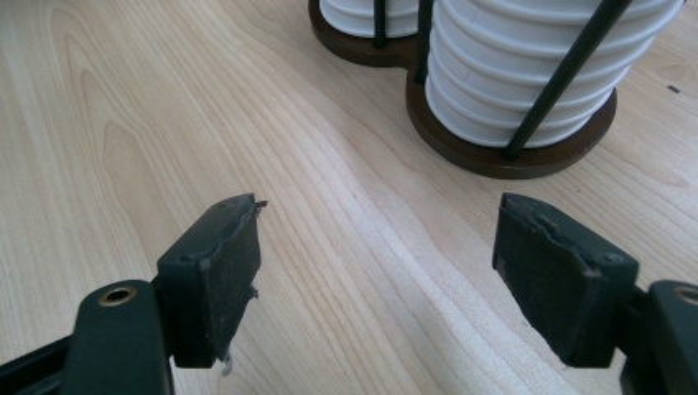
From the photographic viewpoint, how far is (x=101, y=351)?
0.053 m

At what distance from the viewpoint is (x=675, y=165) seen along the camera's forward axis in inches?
6.88

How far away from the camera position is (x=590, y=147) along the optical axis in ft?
0.567

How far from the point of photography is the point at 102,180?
207mm

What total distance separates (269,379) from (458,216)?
113 mm

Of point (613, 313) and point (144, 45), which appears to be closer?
point (613, 313)

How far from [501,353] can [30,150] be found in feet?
0.949

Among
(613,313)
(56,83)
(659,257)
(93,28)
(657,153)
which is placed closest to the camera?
(613,313)

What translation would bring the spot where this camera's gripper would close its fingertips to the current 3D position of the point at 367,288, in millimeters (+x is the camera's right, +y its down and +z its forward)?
(0, 35, 51)

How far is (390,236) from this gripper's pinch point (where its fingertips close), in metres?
0.063

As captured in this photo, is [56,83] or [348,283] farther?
[56,83]

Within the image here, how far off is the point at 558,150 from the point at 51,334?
0.847 feet

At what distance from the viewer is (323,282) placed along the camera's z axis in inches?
6.57

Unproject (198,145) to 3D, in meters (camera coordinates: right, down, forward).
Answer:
(-0.089, -0.030, 0.211)

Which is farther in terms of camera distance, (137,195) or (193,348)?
(137,195)

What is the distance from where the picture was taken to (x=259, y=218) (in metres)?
0.185

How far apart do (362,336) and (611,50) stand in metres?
0.142

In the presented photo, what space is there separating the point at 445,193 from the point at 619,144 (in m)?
0.095

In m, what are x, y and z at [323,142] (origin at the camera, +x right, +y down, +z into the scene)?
(-0.014, -0.031, 0.202)

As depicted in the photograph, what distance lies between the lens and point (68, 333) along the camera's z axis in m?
0.168

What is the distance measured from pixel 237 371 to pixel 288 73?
0.567ft

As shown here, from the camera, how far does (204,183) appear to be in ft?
0.651

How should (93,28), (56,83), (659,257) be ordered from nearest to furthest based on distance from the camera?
1. (659,257)
2. (56,83)
3. (93,28)

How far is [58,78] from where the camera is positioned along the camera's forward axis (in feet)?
0.825

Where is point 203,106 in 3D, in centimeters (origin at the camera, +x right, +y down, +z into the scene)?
(-9.1, -5.7, 22.4)

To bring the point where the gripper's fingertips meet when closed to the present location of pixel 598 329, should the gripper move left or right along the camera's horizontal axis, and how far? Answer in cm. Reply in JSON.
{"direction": "right", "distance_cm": 3.9}

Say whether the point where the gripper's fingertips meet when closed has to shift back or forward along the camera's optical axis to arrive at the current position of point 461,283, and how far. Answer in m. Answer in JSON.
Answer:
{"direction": "forward", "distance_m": 0.048}
